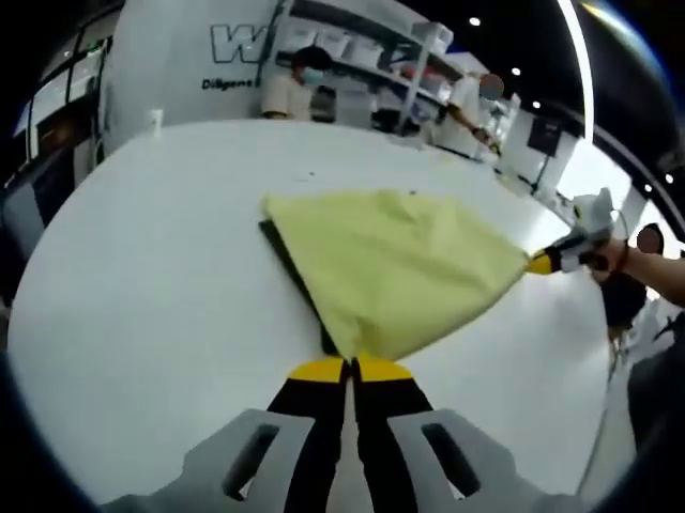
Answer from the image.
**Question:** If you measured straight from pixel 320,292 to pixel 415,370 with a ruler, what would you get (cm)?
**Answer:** About 9 cm, straight-line.

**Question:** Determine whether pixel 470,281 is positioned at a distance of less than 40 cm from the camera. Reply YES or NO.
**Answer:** YES.

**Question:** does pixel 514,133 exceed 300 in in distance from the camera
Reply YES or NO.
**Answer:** NO.

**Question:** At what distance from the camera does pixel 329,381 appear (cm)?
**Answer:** I'd say 9 cm.

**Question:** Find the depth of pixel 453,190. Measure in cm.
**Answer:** Estimated at 52 cm.

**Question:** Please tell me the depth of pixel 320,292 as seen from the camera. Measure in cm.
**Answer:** Estimated at 15 cm.

